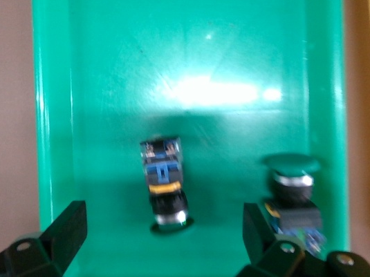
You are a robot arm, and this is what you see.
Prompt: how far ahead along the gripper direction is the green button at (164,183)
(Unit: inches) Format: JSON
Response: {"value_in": 1.7}

